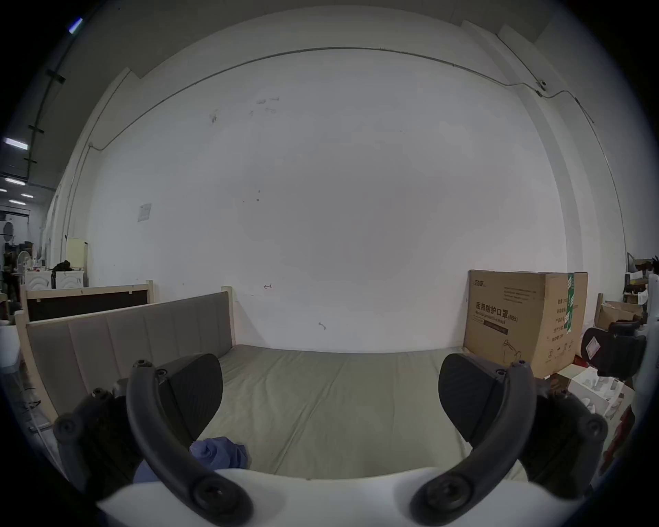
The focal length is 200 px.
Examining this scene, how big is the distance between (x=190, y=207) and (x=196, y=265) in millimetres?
454

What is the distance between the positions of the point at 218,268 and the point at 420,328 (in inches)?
52.71

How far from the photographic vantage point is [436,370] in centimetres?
77.7

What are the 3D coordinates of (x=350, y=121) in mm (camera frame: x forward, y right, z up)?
(1114, 146, 992)

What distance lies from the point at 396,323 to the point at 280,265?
762 millimetres

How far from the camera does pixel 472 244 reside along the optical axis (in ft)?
3.38

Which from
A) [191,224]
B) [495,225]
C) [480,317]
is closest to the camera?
[480,317]

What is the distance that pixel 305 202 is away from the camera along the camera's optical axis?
1126 millimetres

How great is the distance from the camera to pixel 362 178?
1101 mm

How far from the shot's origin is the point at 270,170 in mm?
1149

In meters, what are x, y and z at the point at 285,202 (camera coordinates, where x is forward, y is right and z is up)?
(1.136, -0.269, 0.376)

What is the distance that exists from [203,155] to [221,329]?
1337mm

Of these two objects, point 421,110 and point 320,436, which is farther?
point 421,110

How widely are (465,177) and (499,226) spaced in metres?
0.41

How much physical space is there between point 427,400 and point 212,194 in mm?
1701

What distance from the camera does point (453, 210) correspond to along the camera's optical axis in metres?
1.05

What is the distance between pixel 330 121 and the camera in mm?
1125

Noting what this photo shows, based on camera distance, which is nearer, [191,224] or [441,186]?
[441,186]

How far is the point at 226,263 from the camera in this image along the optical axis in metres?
1.16

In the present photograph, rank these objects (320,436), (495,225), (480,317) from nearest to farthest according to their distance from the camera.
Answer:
(320,436) → (480,317) → (495,225)

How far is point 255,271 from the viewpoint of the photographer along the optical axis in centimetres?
114.5

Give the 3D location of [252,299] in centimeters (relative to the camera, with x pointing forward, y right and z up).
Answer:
(114.4, -48.4, -21.8)

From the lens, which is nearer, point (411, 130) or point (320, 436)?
point (320, 436)
